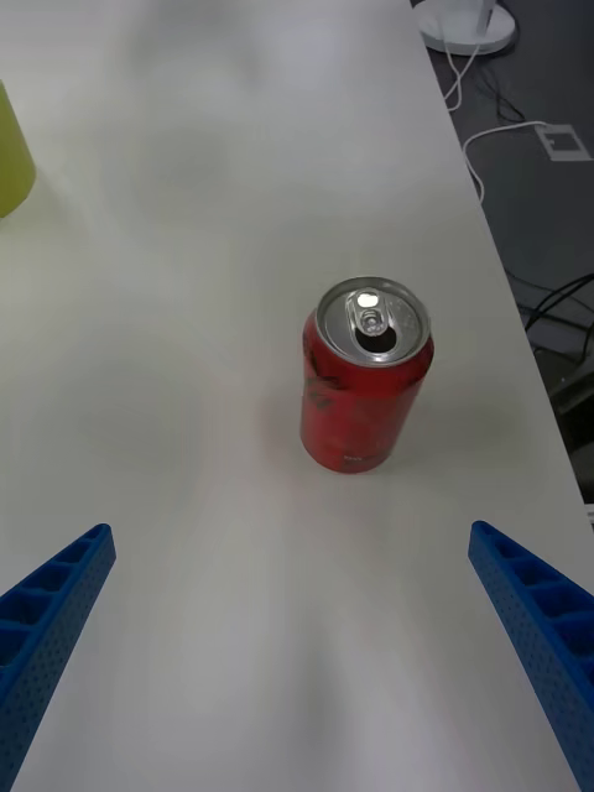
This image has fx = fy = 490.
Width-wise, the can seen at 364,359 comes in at 5.9 centimetres.
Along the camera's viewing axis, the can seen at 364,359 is 22.4 centimetres out.
